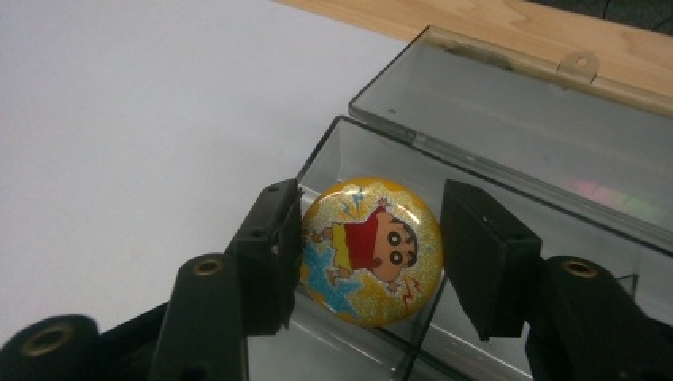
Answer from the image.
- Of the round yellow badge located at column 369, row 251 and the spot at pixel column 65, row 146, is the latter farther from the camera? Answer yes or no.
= yes
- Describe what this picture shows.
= A two-fingered gripper holds a round, glittery badge with a cartoon character on it over an open, see-through plastic box with compartments, next to a plain white surface.
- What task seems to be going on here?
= Placing or picking up a round badge at a clear box
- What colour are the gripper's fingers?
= The gripper's fingers are black.
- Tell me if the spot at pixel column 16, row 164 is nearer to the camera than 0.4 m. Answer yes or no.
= yes
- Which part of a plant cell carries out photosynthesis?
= Photosynthesis takes place in the chloroplasts.
